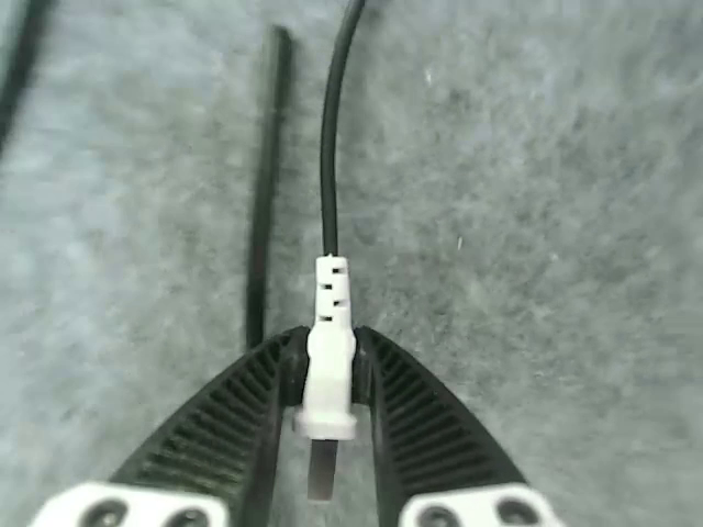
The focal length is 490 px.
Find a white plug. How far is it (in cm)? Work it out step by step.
Location: (325, 417)
Edge pixels: (326, 256), (326, 439)
Span in the image = 439 - 256 = 183 px
Actual span ≈ 4.3 cm
Distance from the camera = focal length * actual span / span in the image = 490 * 4.3 / 183 = 11.5 cm
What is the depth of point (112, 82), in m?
0.123
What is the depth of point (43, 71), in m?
0.123
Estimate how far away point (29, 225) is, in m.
0.130
